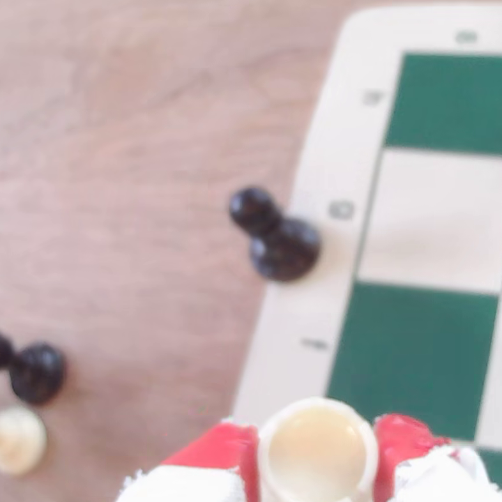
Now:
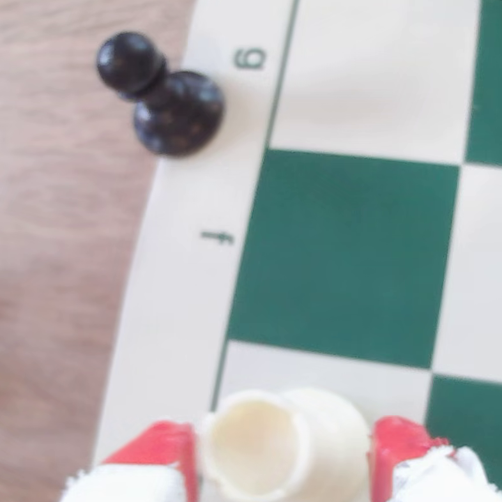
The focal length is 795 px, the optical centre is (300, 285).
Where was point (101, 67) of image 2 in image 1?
[233, 213]
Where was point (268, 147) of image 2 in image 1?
[356, 279]
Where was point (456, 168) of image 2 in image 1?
[497, 295]
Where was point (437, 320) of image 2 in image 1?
[479, 408]
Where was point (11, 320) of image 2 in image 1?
[140, 403]
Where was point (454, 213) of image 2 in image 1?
[494, 329]
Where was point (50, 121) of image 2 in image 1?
[179, 248]
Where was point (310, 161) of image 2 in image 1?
[387, 289]
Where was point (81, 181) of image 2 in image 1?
[205, 298]
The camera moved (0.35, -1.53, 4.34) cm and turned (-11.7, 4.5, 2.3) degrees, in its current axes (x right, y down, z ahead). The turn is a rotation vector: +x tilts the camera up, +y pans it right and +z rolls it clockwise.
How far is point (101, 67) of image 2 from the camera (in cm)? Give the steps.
In image 1: (233, 213)
Lens distortion: too large to triangulate
Depth ≈ 12.6 cm
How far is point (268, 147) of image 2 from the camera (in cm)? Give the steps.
In image 1: (356, 279)
Lens distortion: small
Without the rotation = (356, 279) rotated by (11.7, -4.5, -2.3) degrees = (290, 113)
Parallax in y = 113 − 147 = -34 px
Pixels from centre = 113 − 285 = -172 px
Depth = (focal length × move down − pixels from centre × move ahead) / parallax = (795 × (-1.53) − (-172) × 4.34) / (-34) = (-1216.35 − (-746.48)) / (-34) = -469.87 / (-34) = 13.8 cm
